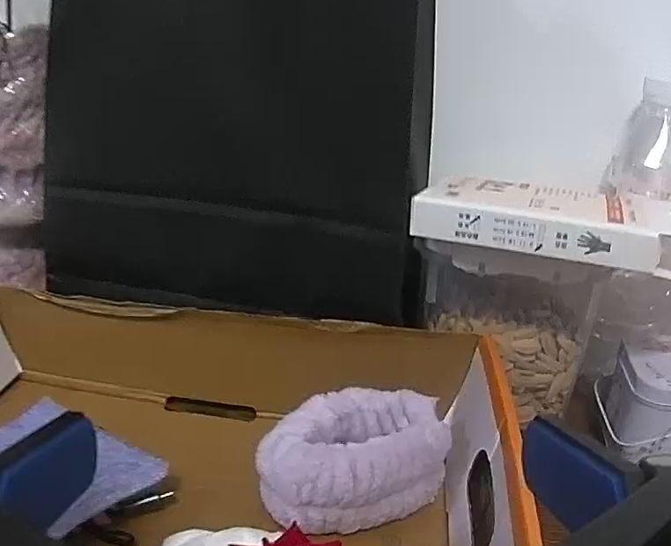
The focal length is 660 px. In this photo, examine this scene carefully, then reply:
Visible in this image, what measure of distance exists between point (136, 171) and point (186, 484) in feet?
0.646

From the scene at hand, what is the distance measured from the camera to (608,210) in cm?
33.6

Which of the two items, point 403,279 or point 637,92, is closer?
point 403,279

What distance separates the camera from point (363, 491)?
0.919 ft

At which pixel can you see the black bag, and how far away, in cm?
(239, 86), 36.6 cm

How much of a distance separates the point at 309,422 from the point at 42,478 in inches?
8.09

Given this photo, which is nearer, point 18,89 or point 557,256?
point 557,256

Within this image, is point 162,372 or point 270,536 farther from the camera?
point 162,372

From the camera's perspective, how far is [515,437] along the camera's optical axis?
0.267m

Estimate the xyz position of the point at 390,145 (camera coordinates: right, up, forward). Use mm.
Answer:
(30, 68, 346)

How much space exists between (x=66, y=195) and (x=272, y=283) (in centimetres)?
15.8

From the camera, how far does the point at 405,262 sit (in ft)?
1.199

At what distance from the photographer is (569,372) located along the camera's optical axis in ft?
1.239

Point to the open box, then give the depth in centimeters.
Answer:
[223, 358], 38.9 centimeters

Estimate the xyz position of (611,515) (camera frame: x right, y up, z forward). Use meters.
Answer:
(0.035, -0.031, 0.074)

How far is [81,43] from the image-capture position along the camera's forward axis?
385 millimetres

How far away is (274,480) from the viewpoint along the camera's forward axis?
28.6 cm

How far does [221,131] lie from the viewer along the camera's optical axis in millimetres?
377

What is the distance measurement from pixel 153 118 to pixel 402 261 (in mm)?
176
